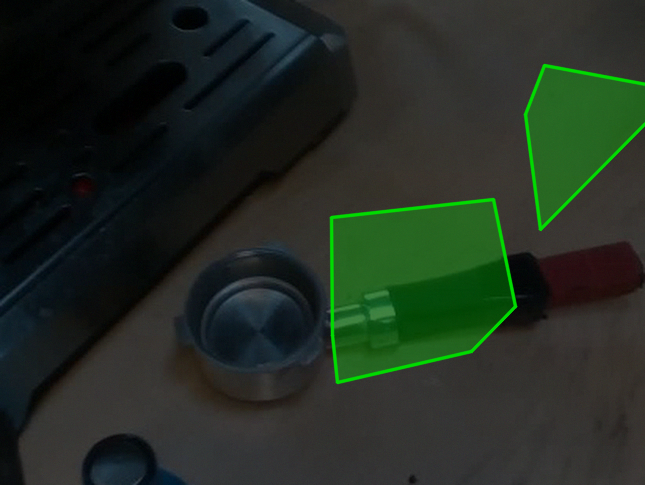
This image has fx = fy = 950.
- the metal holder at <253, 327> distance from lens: 41.4cm
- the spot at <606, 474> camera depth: 39.9cm
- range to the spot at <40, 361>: 38.0cm
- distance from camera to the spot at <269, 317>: 41.5cm
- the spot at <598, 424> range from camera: 41.4cm
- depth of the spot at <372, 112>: 52.4cm
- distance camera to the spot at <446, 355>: 43.1cm
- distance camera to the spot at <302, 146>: 48.3cm
